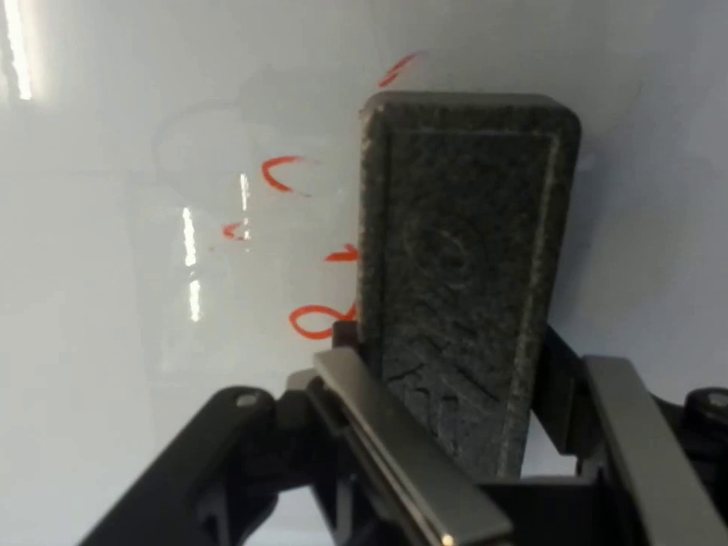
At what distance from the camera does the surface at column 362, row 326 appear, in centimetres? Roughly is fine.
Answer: 15 cm.
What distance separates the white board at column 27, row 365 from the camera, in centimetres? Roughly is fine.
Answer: 19 cm.
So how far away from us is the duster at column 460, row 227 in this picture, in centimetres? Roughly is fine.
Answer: 14 cm.
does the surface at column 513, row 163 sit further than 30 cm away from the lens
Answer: No.
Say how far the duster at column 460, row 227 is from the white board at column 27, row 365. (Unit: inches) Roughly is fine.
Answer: 6 in.
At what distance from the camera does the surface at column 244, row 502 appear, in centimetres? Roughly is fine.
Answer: 11 cm.
